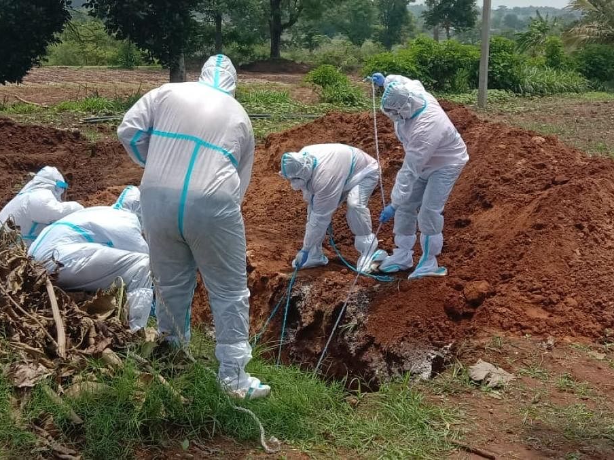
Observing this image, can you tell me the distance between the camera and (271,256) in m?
7.63

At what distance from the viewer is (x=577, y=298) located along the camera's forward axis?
245 inches

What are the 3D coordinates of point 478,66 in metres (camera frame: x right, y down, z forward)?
(4.96, -4.73, 22.50)

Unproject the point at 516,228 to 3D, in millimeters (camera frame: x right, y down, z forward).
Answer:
(1926, -16, 7170)

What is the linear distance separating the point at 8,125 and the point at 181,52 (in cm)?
439

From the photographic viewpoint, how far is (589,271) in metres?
6.43

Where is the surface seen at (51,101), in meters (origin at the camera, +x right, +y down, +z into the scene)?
(-6.01, -3.03, 17.91)

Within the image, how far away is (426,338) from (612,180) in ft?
9.48

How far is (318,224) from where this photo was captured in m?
6.97

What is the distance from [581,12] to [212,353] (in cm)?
3136

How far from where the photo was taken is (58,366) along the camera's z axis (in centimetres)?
448

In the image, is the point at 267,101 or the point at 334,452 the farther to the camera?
the point at 267,101

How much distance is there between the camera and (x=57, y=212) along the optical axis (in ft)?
21.8

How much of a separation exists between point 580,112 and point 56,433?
1632 cm

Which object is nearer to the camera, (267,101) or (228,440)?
(228,440)

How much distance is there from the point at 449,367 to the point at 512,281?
1.25 metres

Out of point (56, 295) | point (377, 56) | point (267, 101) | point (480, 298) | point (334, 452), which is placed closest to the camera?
point (334, 452)

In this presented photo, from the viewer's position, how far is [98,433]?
13.5 feet

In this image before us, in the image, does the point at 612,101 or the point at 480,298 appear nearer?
the point at 480,298

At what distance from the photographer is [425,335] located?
6.02 meters

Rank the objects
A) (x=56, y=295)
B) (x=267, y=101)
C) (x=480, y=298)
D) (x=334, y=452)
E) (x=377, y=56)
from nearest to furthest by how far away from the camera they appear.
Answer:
(x=334, y=452) → (x=56, y=295) → (x=480, y=298) → (x=267, y=101) → (x=377, y=56)

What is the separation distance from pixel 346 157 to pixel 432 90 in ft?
50.3

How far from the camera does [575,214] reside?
689cm
